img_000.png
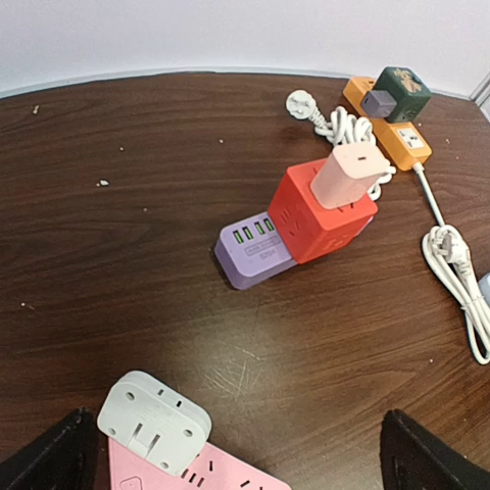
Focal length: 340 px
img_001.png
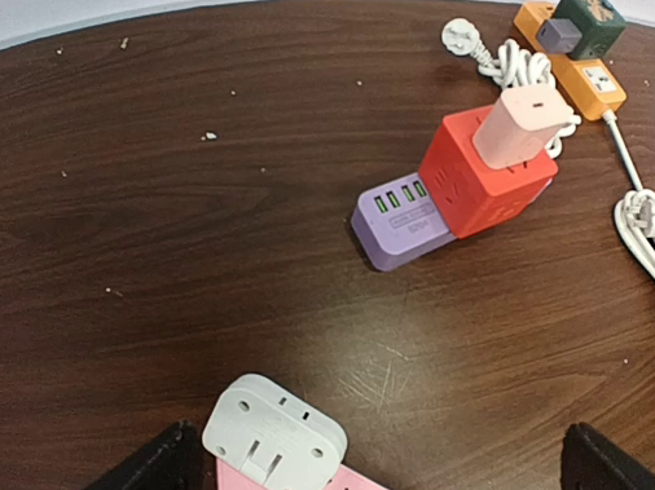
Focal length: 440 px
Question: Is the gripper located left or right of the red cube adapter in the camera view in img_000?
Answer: left

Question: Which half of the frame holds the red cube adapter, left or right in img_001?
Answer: right

